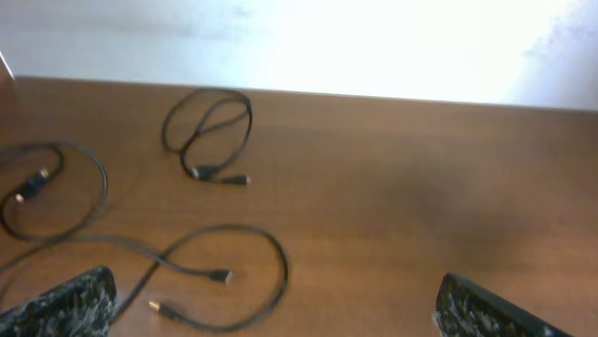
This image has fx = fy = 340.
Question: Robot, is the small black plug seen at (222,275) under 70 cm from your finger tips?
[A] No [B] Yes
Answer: B

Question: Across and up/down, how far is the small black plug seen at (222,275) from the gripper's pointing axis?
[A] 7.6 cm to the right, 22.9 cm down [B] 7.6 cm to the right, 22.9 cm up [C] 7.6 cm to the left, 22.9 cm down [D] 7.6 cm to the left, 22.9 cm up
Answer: C

